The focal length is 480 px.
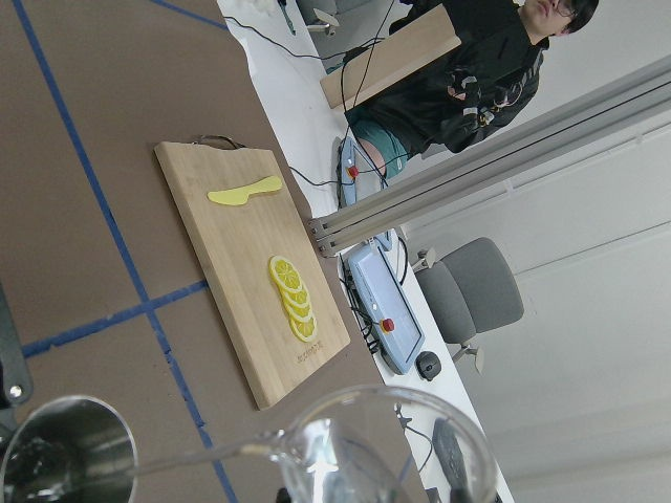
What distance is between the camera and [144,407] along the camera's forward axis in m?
0.43

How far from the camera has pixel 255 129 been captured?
78.7cm

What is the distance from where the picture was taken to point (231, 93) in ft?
2.50

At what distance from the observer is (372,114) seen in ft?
5.35

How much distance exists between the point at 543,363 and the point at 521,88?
1.82m

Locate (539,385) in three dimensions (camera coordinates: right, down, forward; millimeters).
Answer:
(1110, 742, 2656)

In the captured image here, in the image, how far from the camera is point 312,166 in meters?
1.18

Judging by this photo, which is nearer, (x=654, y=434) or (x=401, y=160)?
(x=401, y=160)

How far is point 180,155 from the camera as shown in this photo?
1.890ft

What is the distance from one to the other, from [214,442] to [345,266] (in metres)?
0.65

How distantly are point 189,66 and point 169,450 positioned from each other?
0.52 m

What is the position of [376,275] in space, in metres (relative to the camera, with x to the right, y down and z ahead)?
(0.098, 0.062, 1.183)

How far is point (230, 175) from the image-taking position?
646 mm

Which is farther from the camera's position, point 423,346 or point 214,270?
point 423,346

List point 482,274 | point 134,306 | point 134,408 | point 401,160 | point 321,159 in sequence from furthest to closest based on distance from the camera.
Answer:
point 482,274 → point 401,160 → point 321,159 → point 134,306 → point 134,408

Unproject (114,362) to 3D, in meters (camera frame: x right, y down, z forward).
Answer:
(-0.195, 0.099, 0.426)

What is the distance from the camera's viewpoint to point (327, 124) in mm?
1360

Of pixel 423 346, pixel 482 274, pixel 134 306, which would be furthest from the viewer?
pixel 482 274

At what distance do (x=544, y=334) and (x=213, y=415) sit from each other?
245.0 centimetres

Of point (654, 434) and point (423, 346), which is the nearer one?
point (423, 346)

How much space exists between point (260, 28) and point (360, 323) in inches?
30.27

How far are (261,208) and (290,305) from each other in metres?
0.15

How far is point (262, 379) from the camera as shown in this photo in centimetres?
55.4
